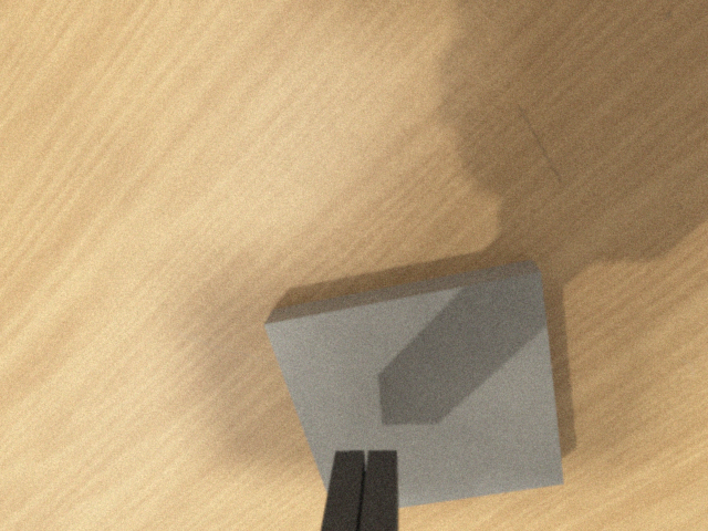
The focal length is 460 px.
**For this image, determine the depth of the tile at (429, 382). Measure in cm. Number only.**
11.2

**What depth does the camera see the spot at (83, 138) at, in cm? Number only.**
10.4

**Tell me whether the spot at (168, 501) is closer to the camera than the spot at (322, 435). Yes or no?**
no

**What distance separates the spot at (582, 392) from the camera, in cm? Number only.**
11.7

